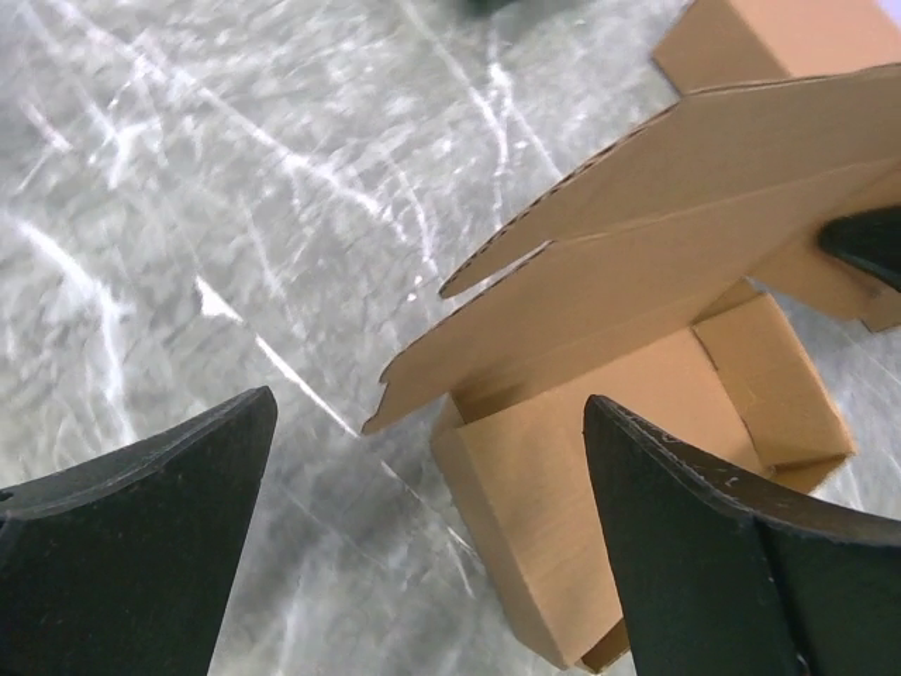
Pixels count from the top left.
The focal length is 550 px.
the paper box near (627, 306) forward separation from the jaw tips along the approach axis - 0.071 metres
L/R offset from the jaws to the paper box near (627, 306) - right: 0.077 metres
